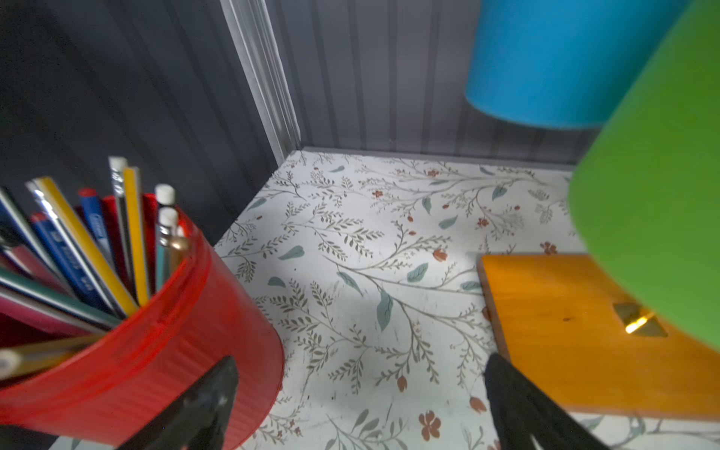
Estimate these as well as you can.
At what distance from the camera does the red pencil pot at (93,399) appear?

9.5 centimetres from the camera.

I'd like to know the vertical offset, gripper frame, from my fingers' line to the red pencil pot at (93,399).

1.0 centimetres down in the wrist view.

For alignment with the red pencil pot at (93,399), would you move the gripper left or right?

I'm going with left.

